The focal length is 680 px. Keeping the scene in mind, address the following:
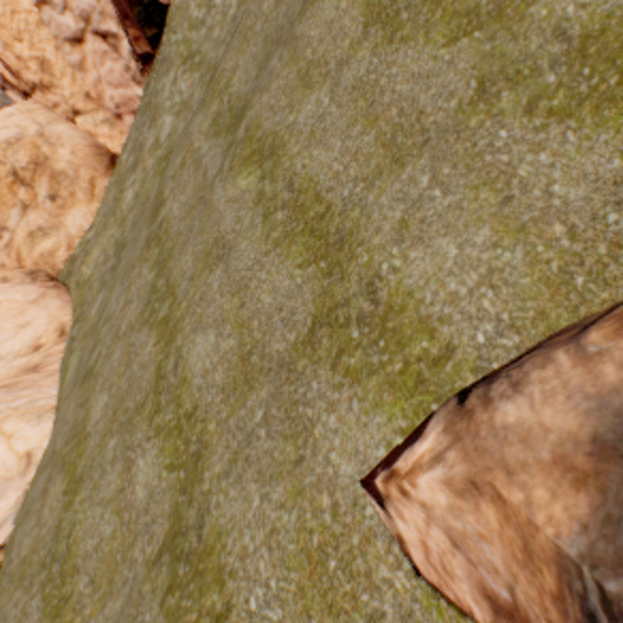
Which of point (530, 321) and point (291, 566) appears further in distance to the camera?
point (291, 566)

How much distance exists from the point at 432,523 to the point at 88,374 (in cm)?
1201

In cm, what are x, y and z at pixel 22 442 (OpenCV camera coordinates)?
(-694, 308, 1753)

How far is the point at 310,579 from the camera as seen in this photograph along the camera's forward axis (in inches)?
233

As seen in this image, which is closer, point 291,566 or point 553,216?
point 553,216

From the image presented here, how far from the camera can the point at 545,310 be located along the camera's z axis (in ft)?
17.5

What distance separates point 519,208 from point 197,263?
6.62 m

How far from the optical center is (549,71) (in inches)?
241

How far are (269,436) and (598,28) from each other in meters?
5.04

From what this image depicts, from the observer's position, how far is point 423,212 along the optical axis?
22.0 ft

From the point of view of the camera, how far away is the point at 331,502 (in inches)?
236

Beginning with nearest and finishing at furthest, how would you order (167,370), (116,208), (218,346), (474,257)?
(474,257) < (218,346) < (167,370) < (116,208)

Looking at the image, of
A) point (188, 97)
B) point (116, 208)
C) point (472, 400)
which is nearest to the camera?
point (472, 400)

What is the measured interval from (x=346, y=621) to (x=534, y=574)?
6.82 feet

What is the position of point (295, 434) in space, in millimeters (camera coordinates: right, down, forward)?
(-130, 1161, 6813)

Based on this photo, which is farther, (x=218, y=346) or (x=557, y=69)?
(x=218, y=346)

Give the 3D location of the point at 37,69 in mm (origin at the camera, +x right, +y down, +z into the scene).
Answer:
(-26598, -23932, 66968)

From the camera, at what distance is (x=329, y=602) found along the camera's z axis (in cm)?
569

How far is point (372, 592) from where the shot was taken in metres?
5.46

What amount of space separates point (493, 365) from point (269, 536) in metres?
2.58

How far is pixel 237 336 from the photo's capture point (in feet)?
29.1

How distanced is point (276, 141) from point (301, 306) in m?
3.52

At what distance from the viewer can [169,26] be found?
28.1 metres
